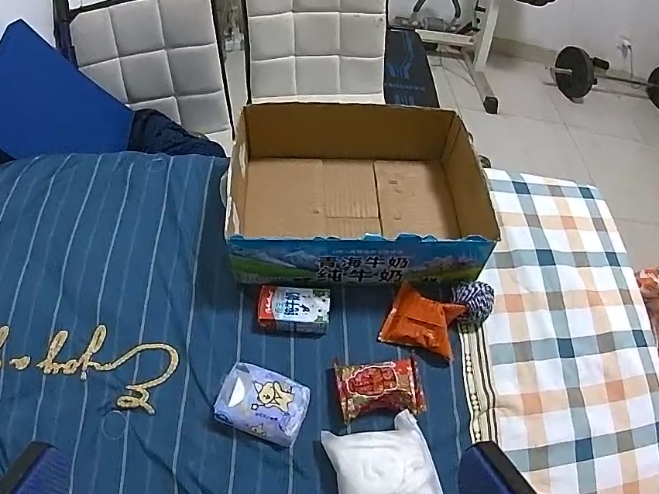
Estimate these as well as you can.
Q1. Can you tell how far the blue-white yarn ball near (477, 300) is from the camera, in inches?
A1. about 21.8 inches

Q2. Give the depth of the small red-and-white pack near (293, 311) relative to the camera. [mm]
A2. about 585 millimetres

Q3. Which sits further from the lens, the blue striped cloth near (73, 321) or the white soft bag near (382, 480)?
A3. the blue striped cloth

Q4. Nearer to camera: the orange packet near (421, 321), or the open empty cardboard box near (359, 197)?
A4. the orange packet

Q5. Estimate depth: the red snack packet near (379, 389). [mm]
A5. about 518 millimetres

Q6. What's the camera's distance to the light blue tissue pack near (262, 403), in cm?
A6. about 52.0 centimetres

